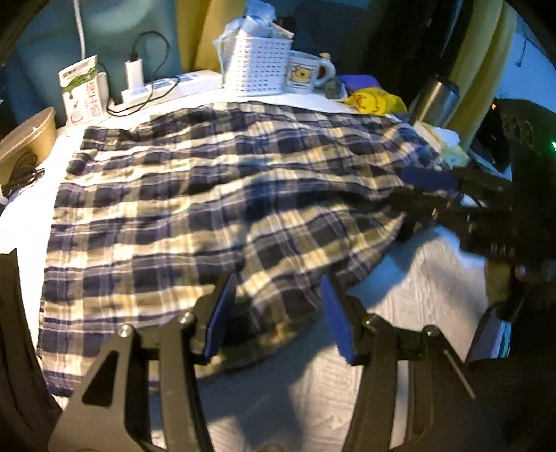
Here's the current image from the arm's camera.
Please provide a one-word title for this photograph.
Manipulation
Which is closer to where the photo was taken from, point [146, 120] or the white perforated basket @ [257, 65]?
Point [146, 120].
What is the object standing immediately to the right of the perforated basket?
It is a mug with a handle.
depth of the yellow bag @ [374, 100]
32.6 centimetres.
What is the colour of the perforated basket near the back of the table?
The perforated basket is white.
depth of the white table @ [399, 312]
15.2 centimetres.
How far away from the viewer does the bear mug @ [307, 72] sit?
33.4 centimetres.
